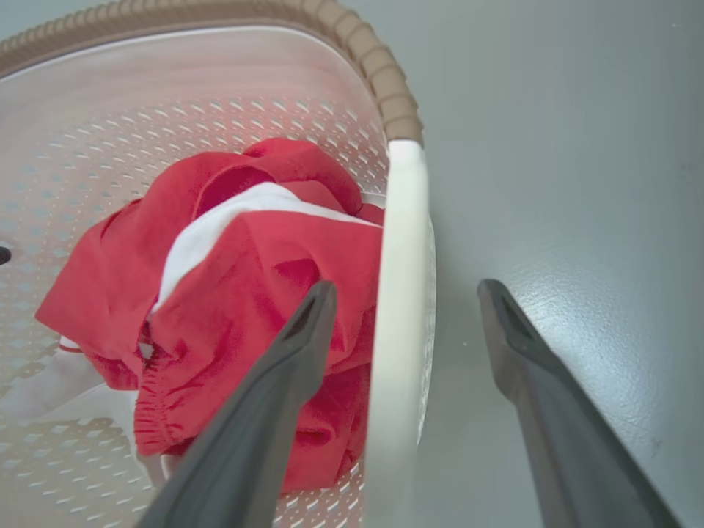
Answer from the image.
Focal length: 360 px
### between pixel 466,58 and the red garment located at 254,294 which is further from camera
Pixel 466,58.

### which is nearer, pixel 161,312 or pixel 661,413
Pixel 161,312.

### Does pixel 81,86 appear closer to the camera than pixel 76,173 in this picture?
Yes.

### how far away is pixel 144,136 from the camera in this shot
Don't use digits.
Two hundred nineteen millimetres.

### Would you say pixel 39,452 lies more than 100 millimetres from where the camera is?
Yes.

